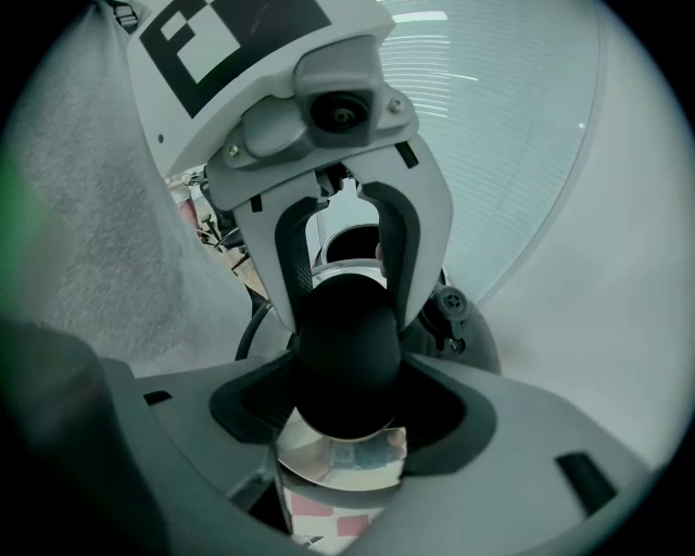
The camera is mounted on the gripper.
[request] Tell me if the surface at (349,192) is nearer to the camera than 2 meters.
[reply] yes
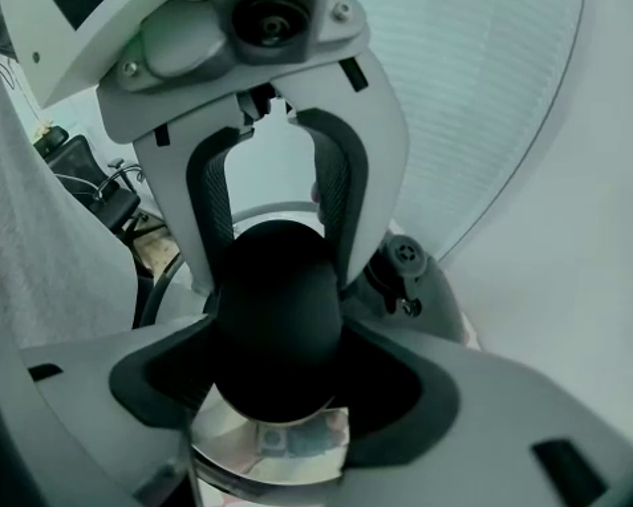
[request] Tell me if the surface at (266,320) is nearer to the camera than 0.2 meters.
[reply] yes
